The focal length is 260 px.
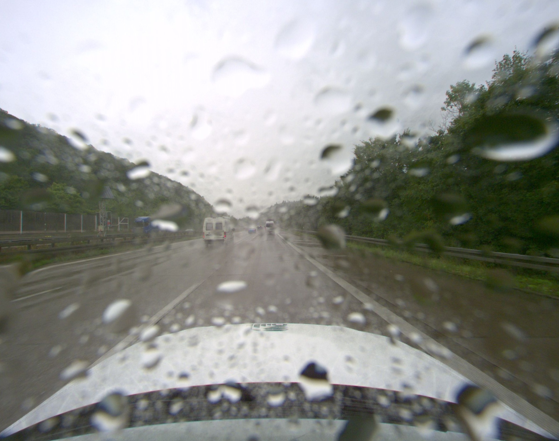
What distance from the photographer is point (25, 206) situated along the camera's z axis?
117 feet

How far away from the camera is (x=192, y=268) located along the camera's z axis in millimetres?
9910

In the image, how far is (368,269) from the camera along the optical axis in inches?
360

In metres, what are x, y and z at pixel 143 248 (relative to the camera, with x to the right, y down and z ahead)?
(-11.42, 2.29, 20.64)

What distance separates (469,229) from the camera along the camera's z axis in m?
13.4

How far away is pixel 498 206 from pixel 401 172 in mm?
13204

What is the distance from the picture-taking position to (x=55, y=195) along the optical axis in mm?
45606

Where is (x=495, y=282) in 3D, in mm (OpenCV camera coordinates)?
(5386, 1550, 6798)

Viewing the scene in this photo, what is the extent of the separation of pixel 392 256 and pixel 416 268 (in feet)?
7.04

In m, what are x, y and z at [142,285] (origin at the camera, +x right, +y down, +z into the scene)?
(-3.88, 1.81, 6.95)

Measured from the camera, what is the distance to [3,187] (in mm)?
32853

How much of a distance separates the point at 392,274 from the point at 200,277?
6060mm

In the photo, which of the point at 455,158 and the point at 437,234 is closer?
the point at 455,158

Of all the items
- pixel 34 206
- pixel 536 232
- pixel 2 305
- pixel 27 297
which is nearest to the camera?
pixel 2 305

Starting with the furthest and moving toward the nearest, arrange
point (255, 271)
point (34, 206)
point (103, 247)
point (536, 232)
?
point (34, 206) > point (103, 247) > point (536, 232) > point (255, 271)

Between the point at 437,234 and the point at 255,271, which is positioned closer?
the point at 255,271

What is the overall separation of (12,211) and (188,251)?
3674cm

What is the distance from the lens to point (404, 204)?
57.6 ft

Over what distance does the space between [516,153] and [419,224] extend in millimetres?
6676

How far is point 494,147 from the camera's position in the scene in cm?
1166

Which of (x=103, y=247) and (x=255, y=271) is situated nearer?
(x=255, y=271)

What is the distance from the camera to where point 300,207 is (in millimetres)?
72422

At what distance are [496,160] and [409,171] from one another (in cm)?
898
